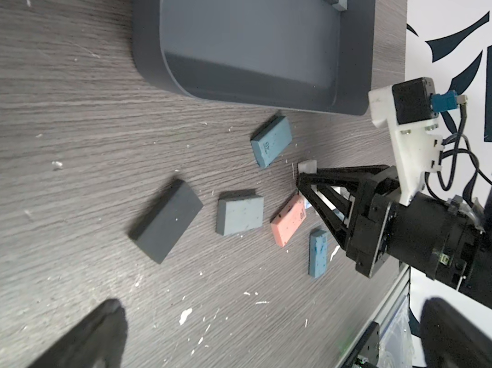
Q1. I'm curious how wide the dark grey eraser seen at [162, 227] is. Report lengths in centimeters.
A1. 2.6 centimeters

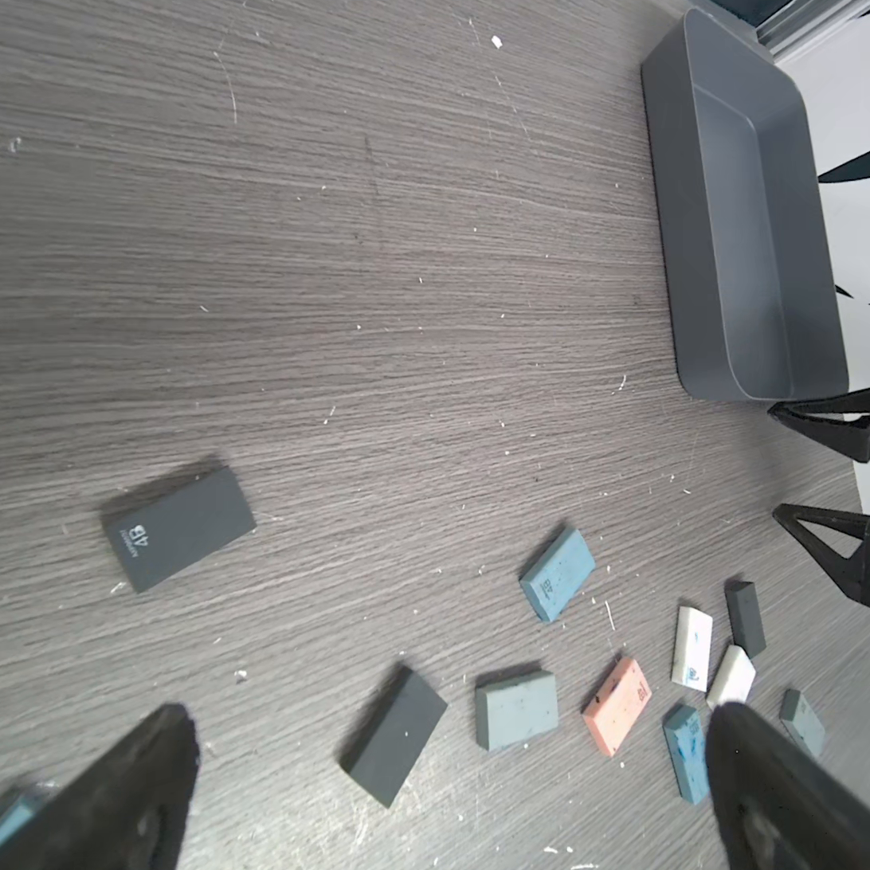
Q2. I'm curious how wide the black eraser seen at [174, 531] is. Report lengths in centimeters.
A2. 2.4 centimeters

